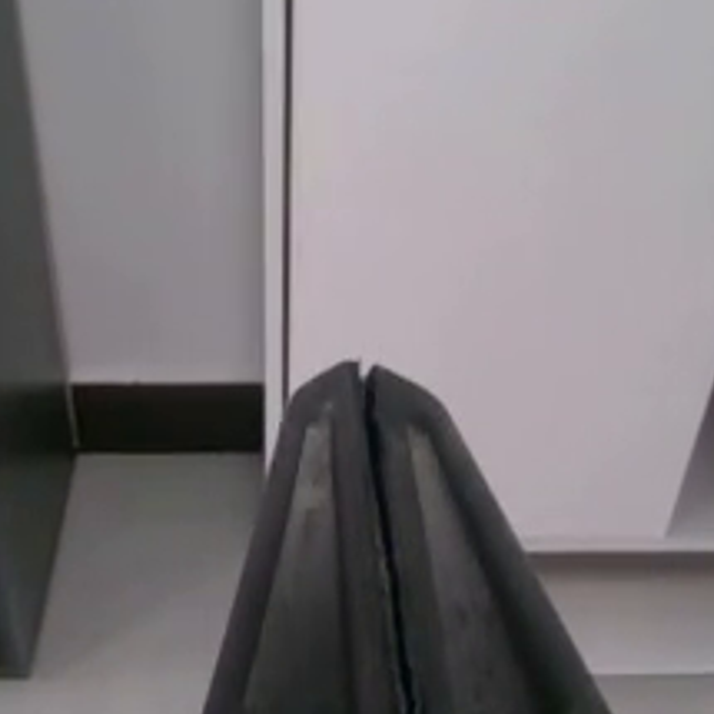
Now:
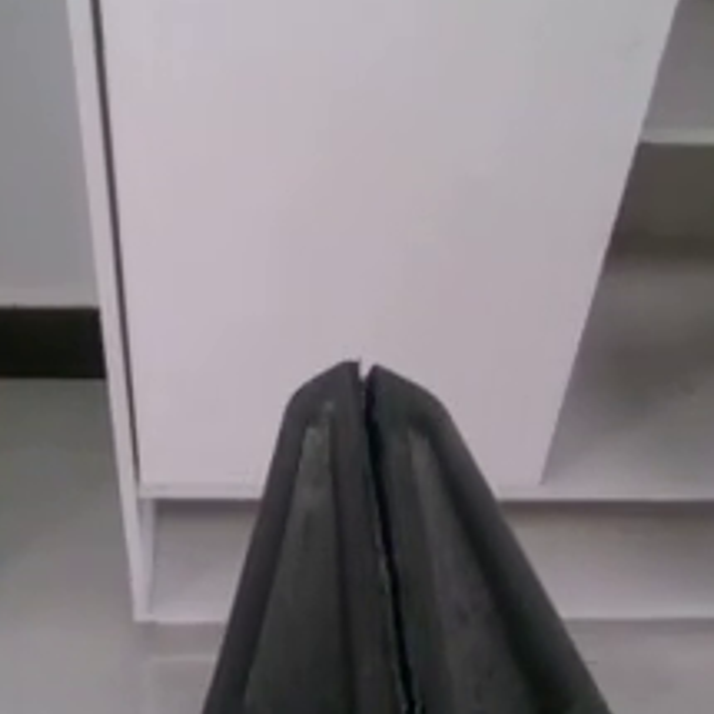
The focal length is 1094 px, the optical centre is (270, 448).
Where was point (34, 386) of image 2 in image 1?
[154, 460]
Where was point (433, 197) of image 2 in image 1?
[579, 261]
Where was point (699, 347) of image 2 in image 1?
out of view
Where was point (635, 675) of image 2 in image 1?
out of view
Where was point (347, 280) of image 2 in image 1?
[494, 340]
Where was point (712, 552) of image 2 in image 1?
out of view
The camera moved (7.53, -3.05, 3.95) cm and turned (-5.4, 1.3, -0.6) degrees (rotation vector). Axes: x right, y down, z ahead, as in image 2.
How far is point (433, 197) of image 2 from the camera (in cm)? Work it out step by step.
In image 1: (579, 261)
Lens distortion: small
Without the rotation = (579, 261) rotated by (5.4, -1.3, 0.6) degrees = (561, 158)
Disparity in x = 561 - 433 = 128 px
Pixels from centre = 561 - 270 = 291 px
Depth = (focal length * move right - pixels from centre * move ahead) / disparity = (1094 * 7.53 - 291 * 3.95) / 128 = (8237.82 - 1149.45) / 128 = 7088.37 / 128 = 55.4 cm
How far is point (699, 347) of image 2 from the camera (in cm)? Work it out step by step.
In image 1: out of view, so can't triangulate
Depth ~ 79.2 cm
